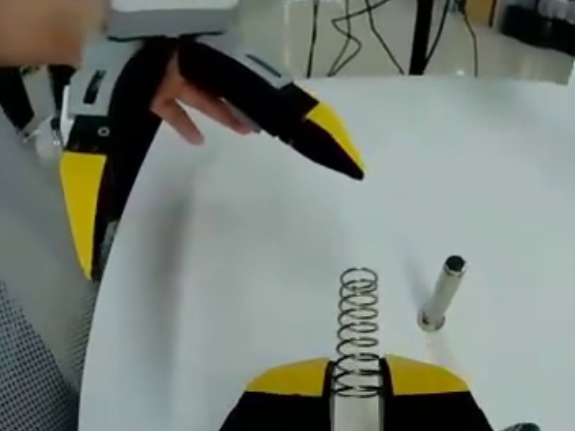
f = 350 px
1. distance from camera to point (554, 2)? Measure in centimetres.
In camera coordinates, point (554, 2) has a depth of 292.4 centimeters.
2. distance from camera to point (536, 174)? Measure in centimetres.
In camera coordinates, point (536, 174) has a depth of 28.7 centimeters.
3. distance from camera to point (518, 9)? Measure in centimetres.
In camera coordinates, point (518, 9) has a depth of 315.8 centimeters.
4. distance from camera to point (449, 122)? Measure in centimetres.
In camera coordinates, point (449, 122) has a depth of 36.9 centimeters.
5. distance from camera to point (434, 302)? Measure in centimetres.
In camera coordinates, point (434, 302) has a depth of 17.6 centimeters.
6. distance from camera to point (410, 151)? Measure in centimetres.
In camera coordinates, point (410, 151) has a depth of 32.7 centimeters.
